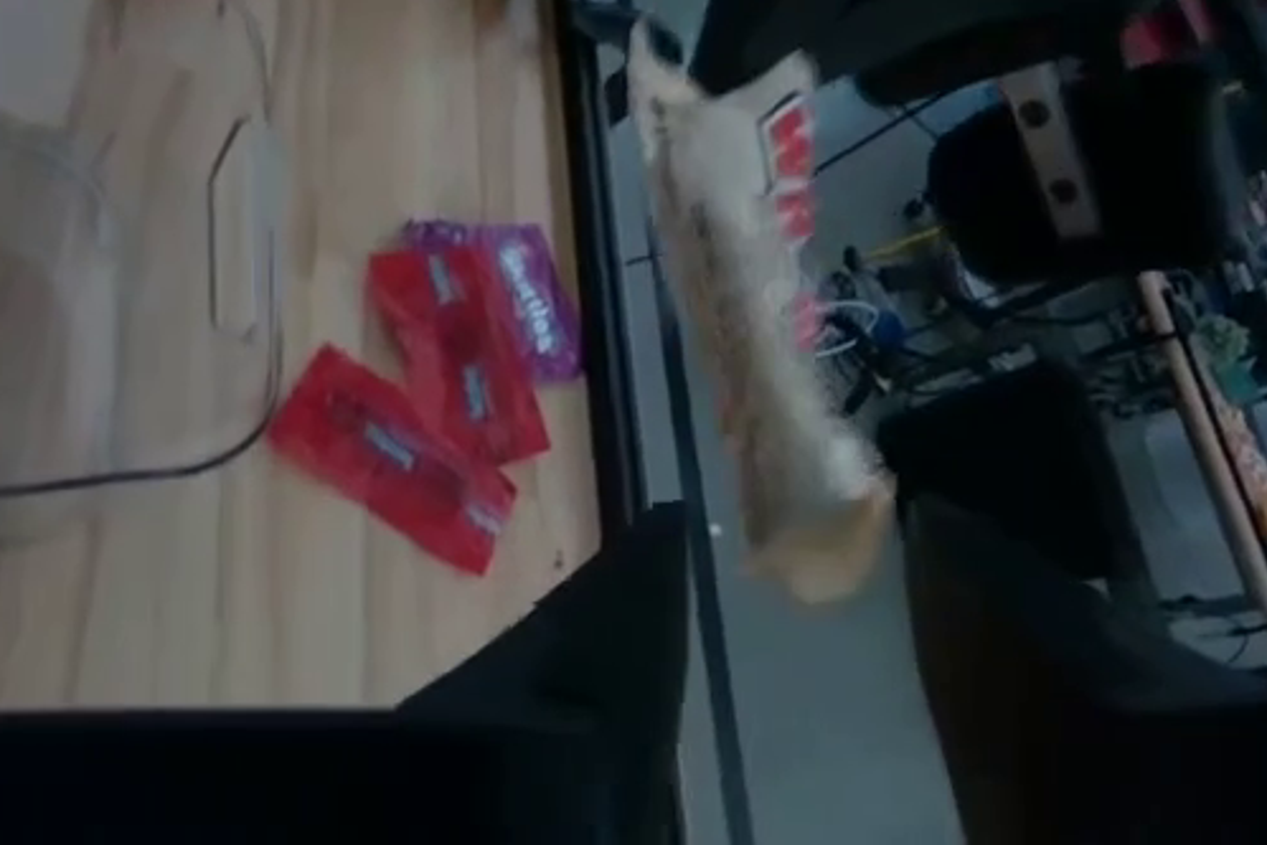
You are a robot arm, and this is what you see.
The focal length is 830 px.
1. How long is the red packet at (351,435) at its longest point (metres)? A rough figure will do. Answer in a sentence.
The estimate for the length of the red packet at (351,435) is 0.11 meters.
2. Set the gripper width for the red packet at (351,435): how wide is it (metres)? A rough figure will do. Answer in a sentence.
From the image, the width of the red packet at (351,435) is estimated at 0.04 meters.
